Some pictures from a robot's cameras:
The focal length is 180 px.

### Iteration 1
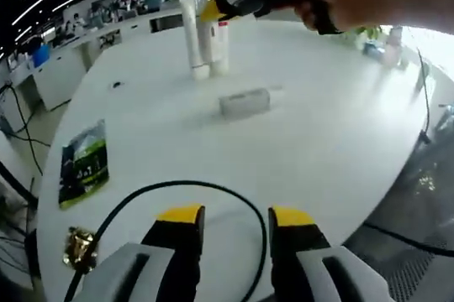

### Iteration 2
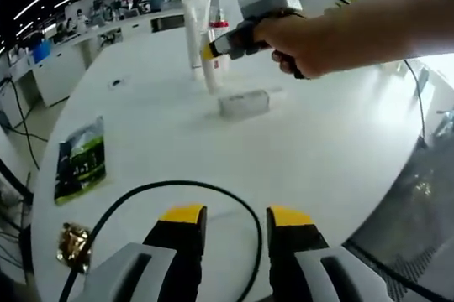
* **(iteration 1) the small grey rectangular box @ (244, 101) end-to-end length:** 0.085 m
